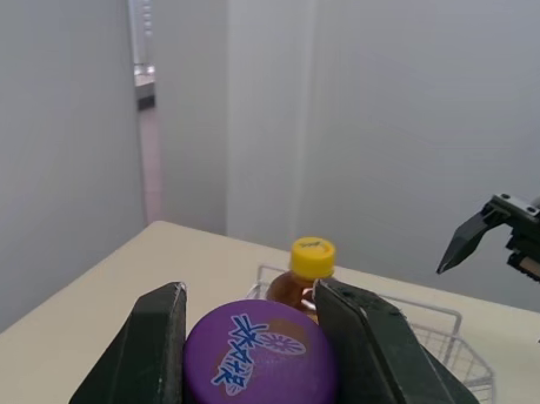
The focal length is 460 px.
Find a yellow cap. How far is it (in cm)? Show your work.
Pixel: (312, 253)
Edges: (291, 258), (334, 258)
Span in the image = 334 - 291 = 43 px
True span ≈ 2.7 cm
Distance from the camera = focal length × true span / span in the image = 460 × 2.7 / 43 = 28.9 cm
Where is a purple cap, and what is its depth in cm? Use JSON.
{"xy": [260, 376], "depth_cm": 8.0}
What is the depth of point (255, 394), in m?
0.077
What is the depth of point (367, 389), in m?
0.071
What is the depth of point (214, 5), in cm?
85.3
